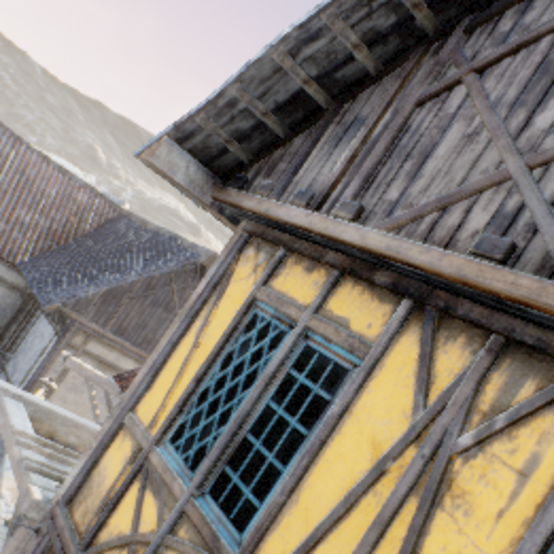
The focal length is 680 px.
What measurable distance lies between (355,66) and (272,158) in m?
1.03

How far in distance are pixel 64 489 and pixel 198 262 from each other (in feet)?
38.6

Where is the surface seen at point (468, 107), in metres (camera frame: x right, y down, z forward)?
(1.15, -1.00, 4.06)

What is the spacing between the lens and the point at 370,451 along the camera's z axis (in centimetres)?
347

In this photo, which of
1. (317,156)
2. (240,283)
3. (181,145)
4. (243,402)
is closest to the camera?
(243,402)

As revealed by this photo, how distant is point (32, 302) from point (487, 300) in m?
18.2

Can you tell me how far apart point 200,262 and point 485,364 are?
545 inches

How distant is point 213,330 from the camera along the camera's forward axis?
5.39 metres

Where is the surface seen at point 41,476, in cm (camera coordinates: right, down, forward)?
(-224, 194, 659)

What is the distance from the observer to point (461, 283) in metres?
3.25

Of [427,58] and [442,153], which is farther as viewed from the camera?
[427,58]

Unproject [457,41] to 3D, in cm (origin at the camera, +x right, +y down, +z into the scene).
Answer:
(120, -153, 450)

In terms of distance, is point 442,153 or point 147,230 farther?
point 147,230

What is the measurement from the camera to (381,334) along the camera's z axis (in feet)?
12.8

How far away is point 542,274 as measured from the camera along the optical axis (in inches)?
116

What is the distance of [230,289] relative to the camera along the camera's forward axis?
5.54 meters

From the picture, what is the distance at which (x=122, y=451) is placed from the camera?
213 inches

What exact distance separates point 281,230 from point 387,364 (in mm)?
1847

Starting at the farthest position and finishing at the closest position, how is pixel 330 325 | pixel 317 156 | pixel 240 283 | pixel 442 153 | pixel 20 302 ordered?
1. pixel 20 302
2. pixel 240 283
3. pixel 317 156
4. pixel 330 325
5. pixel 442 153

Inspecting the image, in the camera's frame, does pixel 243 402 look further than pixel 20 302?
No

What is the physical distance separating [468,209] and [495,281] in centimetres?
62

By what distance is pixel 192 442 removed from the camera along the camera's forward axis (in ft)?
15.6

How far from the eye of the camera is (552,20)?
12.6ft
